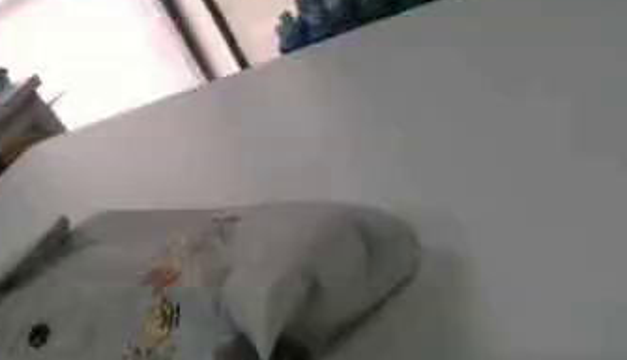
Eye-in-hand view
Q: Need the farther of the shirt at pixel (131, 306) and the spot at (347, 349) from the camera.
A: The shirt at pixel (131, 306).
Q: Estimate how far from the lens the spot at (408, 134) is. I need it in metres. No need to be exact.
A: 0.36 metres or so.
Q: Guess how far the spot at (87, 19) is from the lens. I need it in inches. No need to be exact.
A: The camera is 94 inches from the spot at (87, 19).
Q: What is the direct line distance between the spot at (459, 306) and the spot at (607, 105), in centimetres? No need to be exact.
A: Roughly 13 centimetres.
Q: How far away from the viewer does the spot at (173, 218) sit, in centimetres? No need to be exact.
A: Its depth is about 41 centimetres.
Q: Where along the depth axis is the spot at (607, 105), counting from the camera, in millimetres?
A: Its depth is about 299 millimetres.
